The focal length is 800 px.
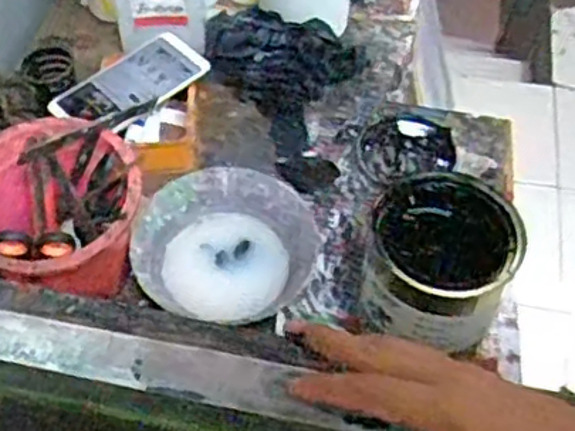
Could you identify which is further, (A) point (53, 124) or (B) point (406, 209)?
(A) point (53, 124)

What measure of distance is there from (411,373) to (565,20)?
1744 millimetres

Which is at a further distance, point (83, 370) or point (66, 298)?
point (66, 298)

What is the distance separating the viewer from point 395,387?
1.412 ft

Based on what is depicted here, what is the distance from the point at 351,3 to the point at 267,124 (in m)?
0.223

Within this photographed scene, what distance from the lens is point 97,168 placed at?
67.3cm

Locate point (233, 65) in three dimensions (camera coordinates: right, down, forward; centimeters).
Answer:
(-6.0, -16.2, 85.6)

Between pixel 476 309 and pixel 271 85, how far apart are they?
369 mm

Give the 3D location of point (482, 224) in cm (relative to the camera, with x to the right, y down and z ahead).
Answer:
(14.1, 0.6, 61.3)

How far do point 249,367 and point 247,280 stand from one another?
237 millimetres

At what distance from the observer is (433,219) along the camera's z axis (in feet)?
1.999

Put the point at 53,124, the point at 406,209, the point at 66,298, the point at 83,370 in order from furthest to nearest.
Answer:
the point at 53,124 > the point at 406,209 > the point at 66,298 > the point at 83,370

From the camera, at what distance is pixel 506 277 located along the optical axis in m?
0.583

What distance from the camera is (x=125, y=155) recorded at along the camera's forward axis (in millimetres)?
658

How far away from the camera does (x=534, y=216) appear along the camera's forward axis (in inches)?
64.10

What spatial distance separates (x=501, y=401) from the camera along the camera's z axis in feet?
1.395

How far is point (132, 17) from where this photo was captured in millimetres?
864

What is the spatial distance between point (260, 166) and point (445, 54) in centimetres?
113.7

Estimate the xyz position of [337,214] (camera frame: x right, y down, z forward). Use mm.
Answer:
(45, -1, 780)

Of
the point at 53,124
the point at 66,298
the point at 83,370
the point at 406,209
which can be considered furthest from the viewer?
the point at 53,124

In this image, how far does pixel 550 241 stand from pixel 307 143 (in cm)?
92.5

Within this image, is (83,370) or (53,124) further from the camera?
(53,124)

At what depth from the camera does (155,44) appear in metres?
0.814
